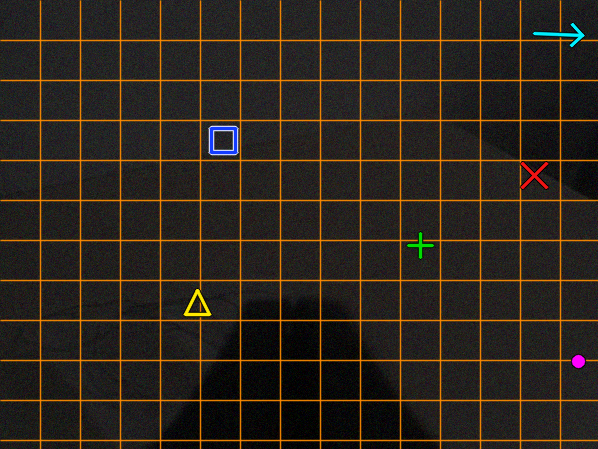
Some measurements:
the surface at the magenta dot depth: 74.8 cm
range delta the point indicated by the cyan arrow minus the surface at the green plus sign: 47.9 cm
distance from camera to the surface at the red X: 105.7 cm
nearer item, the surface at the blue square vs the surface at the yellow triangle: the surface at the yellow triangle
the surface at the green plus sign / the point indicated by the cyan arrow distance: 64.5 cm
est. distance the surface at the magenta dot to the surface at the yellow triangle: 30.9 cm
